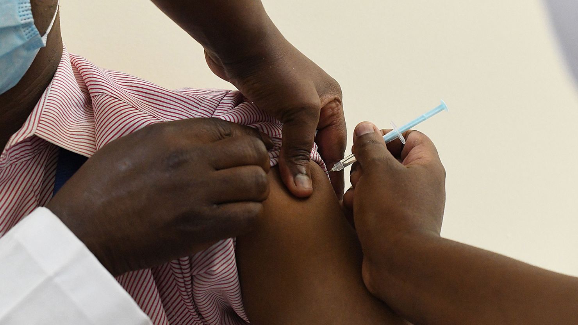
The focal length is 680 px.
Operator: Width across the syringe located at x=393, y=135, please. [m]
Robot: I'd put it at 0.018 m.
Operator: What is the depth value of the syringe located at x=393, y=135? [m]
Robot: Depth: 0.507 m.
